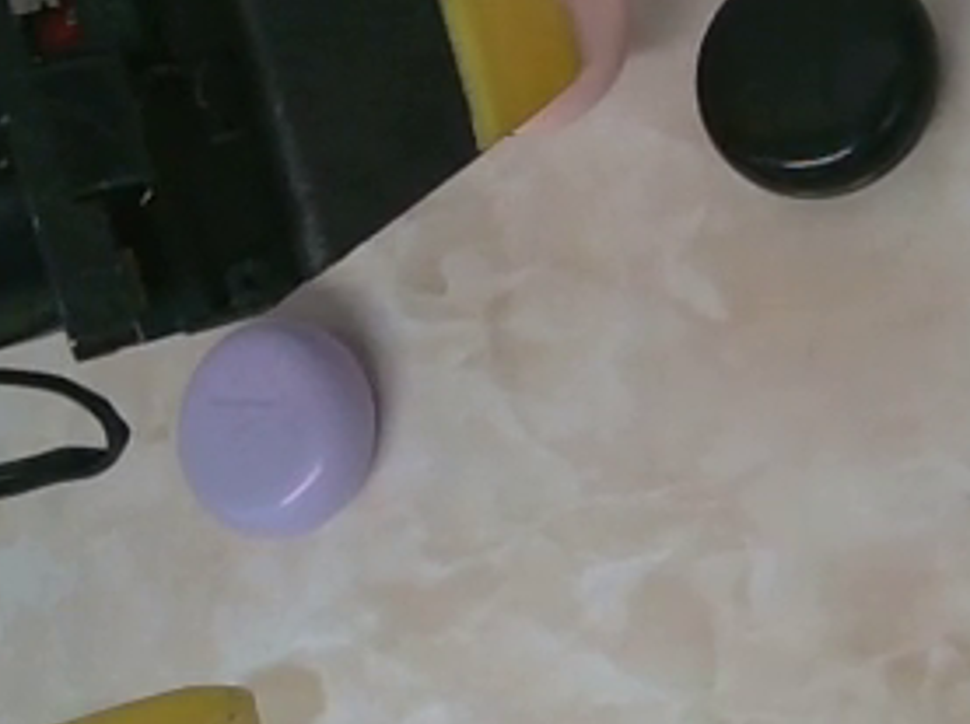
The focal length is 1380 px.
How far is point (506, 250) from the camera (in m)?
0.311
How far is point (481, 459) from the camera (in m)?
0.304
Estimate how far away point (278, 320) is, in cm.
31.5
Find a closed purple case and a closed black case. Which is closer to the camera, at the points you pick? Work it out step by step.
Closed purple case: pixel (281, 424), depth ≈ 30.4 cm
Closed black case: pixel (817, 71), depth ≈ 26.6 cm
Comparison: 26.6 < 30.4
Closer: closed black case
